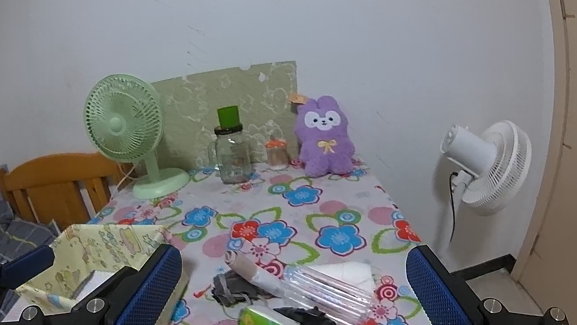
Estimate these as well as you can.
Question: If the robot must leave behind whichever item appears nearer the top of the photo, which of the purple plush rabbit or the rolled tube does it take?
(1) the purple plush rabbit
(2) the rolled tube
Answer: (2) the rolled tube

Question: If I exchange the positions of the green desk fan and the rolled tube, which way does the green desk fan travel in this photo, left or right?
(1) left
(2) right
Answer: (2) right

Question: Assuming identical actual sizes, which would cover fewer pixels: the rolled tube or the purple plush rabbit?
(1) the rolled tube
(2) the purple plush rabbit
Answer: (2) the purple plush rabbit

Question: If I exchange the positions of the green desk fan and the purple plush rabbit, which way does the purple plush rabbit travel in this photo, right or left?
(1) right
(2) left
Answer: (2) left

